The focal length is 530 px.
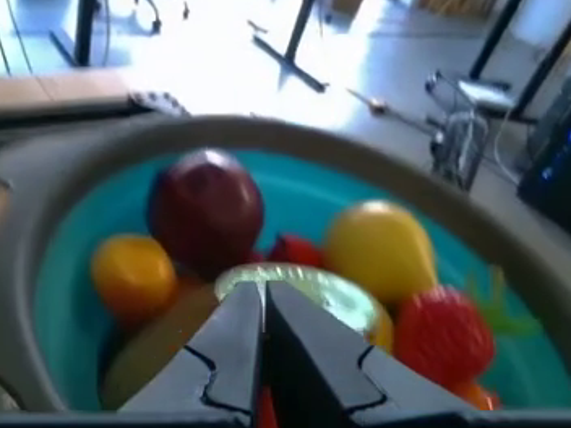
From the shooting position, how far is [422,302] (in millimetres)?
184

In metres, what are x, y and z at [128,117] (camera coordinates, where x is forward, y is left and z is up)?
(0.609, 0.187, 0.115)

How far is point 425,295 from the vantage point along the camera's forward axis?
0.186 m

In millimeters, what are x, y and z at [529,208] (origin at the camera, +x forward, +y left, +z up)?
(2707, -1169, 28)

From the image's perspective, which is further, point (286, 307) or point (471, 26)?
point (471, 26)

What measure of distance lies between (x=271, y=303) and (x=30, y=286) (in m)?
0.078

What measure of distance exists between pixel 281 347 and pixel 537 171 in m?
2.999

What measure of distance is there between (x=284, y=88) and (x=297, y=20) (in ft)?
1.776

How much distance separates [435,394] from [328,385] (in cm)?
1.2

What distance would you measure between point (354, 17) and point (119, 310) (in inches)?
187.78

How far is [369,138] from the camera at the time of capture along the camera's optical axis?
2801mm

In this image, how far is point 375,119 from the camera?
301.7cm

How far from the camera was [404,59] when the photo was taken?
402.0 cm

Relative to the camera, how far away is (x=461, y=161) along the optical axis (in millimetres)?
1825

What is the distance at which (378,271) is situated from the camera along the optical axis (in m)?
0.210

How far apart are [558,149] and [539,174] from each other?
0.150 meters

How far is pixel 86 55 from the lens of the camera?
247.6 cm

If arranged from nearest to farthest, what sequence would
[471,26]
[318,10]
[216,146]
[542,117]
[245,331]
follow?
[245,331] < [216,146] < [542,117] < [318,10] < [471,26]

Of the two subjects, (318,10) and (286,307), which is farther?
(318,10)

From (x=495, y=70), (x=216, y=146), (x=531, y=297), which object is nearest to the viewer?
(x=531, y=297)

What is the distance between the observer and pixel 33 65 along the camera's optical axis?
2.291 m

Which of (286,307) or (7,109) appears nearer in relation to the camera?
(286,307)

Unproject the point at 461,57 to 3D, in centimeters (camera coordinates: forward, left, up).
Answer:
(448.8, -141.9, 128.1)
